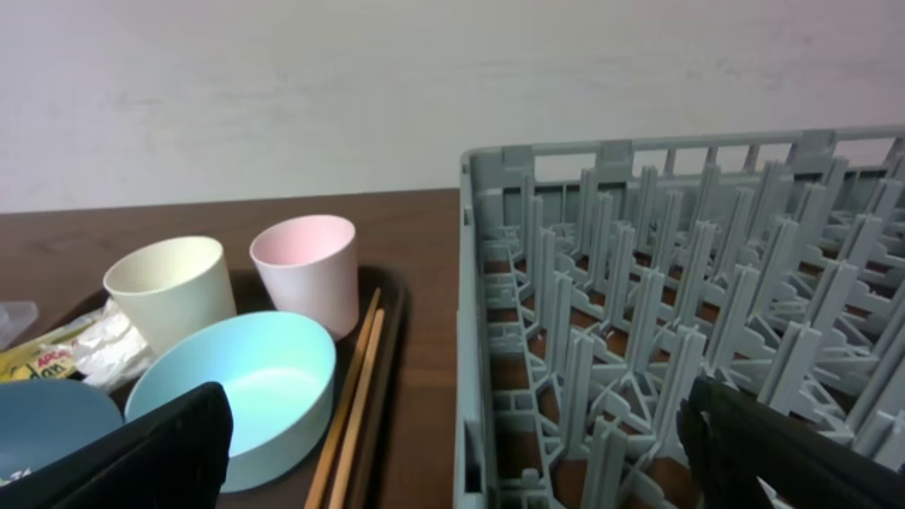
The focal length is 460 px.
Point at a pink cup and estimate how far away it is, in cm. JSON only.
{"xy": [303, 249], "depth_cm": 37.6}
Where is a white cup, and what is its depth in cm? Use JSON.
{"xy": [164, 313], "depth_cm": 30.5}
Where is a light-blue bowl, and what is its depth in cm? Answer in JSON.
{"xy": [265, 352], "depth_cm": 33.5}
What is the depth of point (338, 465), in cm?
26.6
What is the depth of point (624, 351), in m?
0.335
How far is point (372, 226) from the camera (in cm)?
54.0
